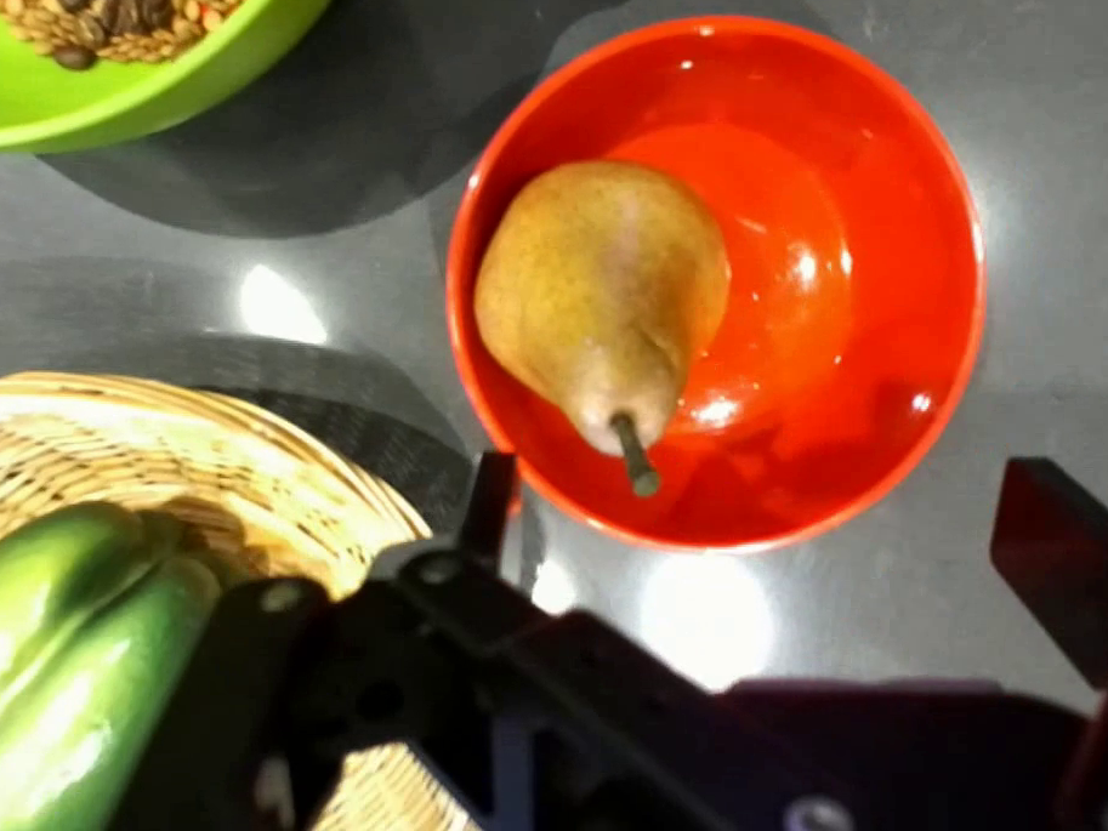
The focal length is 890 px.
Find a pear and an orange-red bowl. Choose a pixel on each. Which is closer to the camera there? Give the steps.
Pear: pixel (606, 284), depth ≈ 19.2 cm
Orange-red bowl: pixel (865, 237), depth ≈ 26.8 cm
Depths: 19.2 < 26.8
Answer: pear
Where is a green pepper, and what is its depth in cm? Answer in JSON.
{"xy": [54, 660], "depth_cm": 21.9}
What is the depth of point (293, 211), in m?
0.28
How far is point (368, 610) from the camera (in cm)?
11.4
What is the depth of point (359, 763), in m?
0.29
